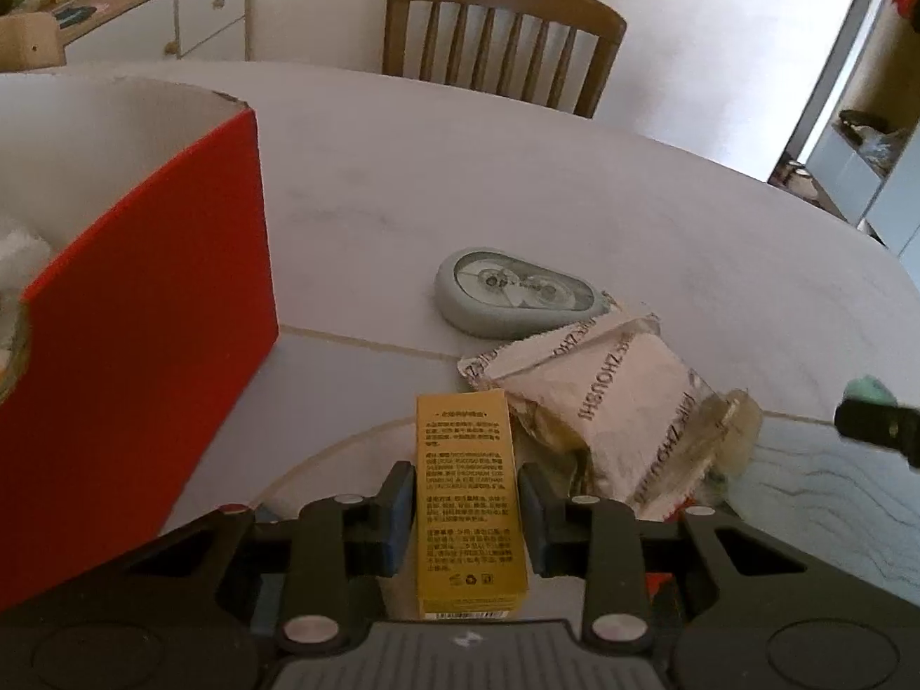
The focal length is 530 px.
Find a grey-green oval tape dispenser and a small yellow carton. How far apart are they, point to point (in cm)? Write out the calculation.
Grey-green oval tape dispenser: pixel (492, 294), depth ≈ 22.6 cm
Small yellow carton: pixel (469, 528), depth ≈ 12.1 cm
Gap in the image plane ≈ 6.8 cm
Depth gap = 22.6 − 12.1 = 10.5 cm
Straight-line distance = √(gap in the image plane² + depth gap²) = √(6.8² + 10.5²) = 12.5 cm
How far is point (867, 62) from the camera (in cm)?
175.2
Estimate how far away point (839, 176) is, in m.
2.01
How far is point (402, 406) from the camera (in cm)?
19.6
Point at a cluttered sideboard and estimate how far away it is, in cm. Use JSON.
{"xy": [883, 170], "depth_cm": 170.3}
